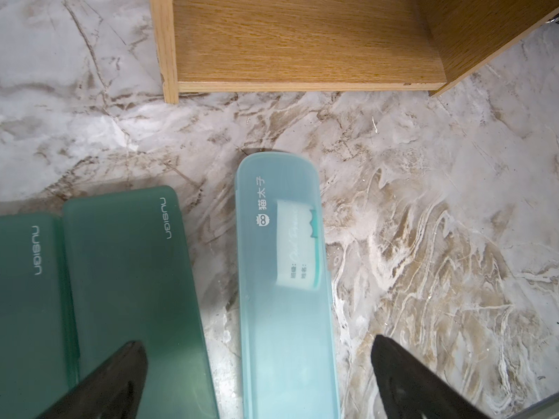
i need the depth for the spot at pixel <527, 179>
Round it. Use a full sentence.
From where the picture was taken, the spot at pixel <527, 179> is about 0.35 meters away.
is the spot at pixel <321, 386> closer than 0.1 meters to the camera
no
